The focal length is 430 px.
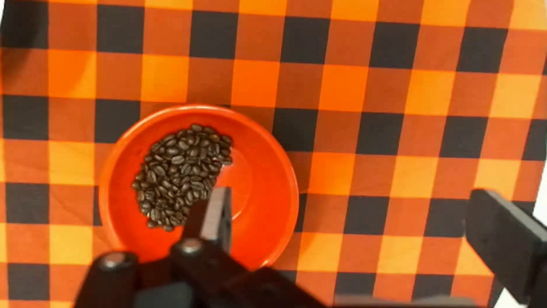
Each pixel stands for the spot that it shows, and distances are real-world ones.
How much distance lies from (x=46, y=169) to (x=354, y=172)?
28.7 centimetres

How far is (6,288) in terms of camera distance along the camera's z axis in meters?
0.415

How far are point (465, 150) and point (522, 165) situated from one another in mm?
61

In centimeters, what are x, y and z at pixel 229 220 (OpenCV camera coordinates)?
(-1.5, 2.3, 14.8)

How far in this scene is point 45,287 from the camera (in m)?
0.418

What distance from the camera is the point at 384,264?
43.8cm

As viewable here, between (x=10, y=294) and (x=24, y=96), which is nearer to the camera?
(x=24, y=96)

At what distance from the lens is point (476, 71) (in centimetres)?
39.9

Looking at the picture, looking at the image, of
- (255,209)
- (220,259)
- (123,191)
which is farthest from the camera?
(255,209)

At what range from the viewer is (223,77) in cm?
38.5

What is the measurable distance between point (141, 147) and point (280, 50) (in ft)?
0.489

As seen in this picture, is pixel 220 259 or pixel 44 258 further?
pixel 44 258

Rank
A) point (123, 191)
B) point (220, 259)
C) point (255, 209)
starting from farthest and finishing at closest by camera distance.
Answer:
point (255, 209) → point (123, 191) → point (220, 259)

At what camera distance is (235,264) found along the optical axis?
0.109 meters

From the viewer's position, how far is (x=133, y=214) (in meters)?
0.388

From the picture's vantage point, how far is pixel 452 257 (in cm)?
44.1

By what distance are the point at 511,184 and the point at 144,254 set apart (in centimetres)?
35.8

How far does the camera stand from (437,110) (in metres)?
0.405

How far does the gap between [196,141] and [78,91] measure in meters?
0.113

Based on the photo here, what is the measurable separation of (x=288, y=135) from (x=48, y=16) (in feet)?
0.760

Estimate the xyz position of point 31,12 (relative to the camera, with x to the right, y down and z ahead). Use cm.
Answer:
(-20.5, -12.0, 36.1)

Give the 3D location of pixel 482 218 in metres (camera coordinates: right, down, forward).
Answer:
(0.074, 0.023, 0.153)

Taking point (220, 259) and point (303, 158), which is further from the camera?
point (303, 158)
